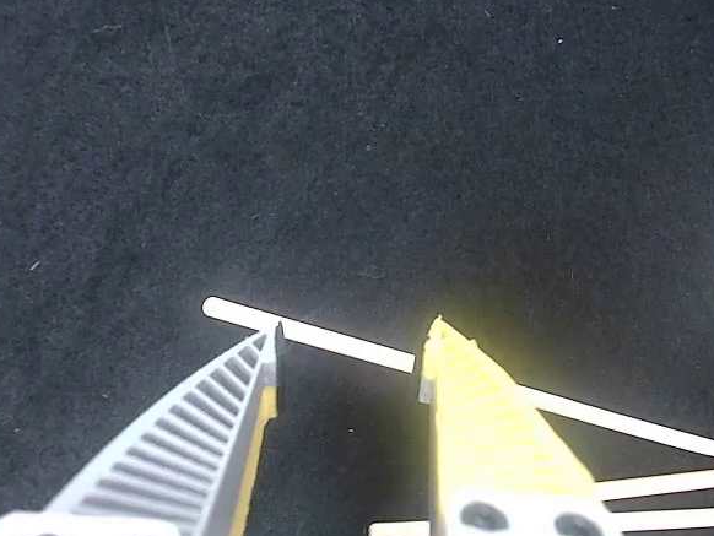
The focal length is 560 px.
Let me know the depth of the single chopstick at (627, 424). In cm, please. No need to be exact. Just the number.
19
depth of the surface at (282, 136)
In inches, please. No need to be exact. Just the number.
7
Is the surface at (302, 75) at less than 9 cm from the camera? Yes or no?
No
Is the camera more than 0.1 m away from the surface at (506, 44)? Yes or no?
Yes
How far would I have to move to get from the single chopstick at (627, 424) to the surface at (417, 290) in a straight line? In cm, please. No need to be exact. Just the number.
9
